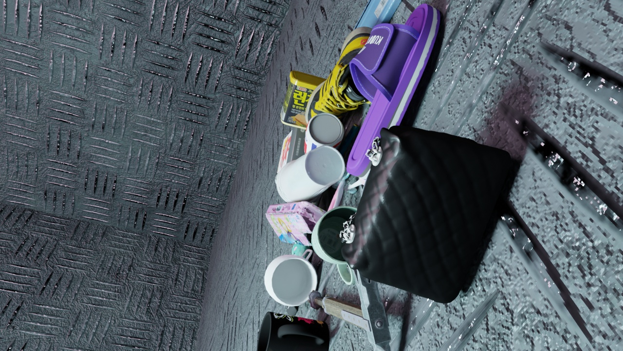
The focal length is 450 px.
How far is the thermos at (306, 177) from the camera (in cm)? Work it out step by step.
Edges: (277, 192), (342, 157)
Actual size parallel to the image plane ≈ 14.0 cm
Apparent size = √((342 − 277)² + (192 − 157)²) = 74 px
Depth = focal length × actual size ÷ apparent size = 450 × 14.0 ÷ 74 = 85.1 cm
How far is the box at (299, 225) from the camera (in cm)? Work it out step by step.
Edges: (266, 212), (326, 212)
Actual size parallel to the image plane ≈ 12.0 cm
Apparent size = 326 − 266 = 60 px
Depth = focal length × actual size ÷ apparent size = 450 × 12.0 ÷ 60 = 90.0 cm
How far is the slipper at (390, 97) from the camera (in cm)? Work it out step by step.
Edges: (424, 3), (348, 173)
Actual size parallel to the image plane ≈ 26.6 cm
Apparent size = √((424 − 348)² + (173 − 3)²) = 186 px
Depth = focal length × actual size ÷ apparent size = 450 × 26.6 ÷ 186 = 64.4 cm
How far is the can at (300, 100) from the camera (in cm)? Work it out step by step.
Edges: (307, 73), (293, 127)
Actual size parallel to the image plane ≈ 11.8 cm
Apparent size = √((307 − 293)² + (127 − 73)²) = 56 px
Depth = focal length × actual size ÷ apparent size = 450 × 11.8 ÷ 56 = 94.8 cm
